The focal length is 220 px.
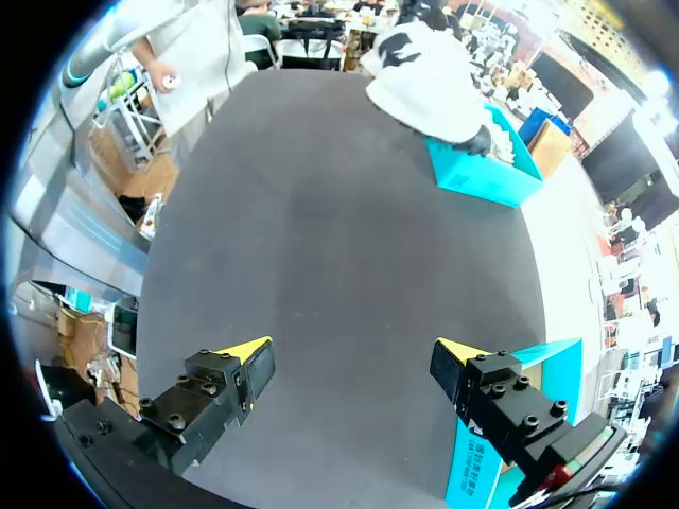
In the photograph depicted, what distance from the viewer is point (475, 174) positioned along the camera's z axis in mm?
435

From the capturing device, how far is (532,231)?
2.556 feet

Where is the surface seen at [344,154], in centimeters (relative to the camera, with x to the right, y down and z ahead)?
(-2.4, -25.0, 48.3)

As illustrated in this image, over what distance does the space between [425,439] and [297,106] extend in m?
0.875

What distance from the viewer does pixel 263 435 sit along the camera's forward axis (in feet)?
0.873

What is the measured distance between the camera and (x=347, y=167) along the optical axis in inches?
18.54

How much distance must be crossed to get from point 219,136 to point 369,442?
77.4 cm

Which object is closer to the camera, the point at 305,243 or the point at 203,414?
the point at 203,414

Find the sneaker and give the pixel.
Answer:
[425,81]

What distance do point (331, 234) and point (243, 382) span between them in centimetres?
34.8

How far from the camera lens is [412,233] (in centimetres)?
44.0

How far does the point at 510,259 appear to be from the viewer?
1.557ft

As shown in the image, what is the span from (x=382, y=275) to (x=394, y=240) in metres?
0.077

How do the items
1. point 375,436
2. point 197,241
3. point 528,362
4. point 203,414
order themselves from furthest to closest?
point 197,241, point 375,436, point 528,362, point 203,414

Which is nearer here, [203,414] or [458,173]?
[203,414]

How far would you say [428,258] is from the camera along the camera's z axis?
42.7 cm

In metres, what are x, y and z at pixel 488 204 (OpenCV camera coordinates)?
(0.368, -0.156, 0.522)

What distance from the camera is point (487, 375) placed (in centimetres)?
6.3
